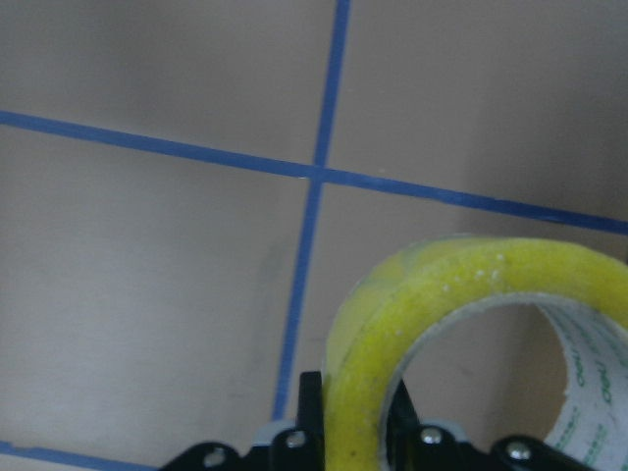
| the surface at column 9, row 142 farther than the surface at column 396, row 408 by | 185 millimetres |
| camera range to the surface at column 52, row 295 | 323 millimetres |
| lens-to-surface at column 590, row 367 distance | 160 millimetres |
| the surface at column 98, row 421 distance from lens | 329 millimetres |
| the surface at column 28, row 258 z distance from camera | 322 millimetres |
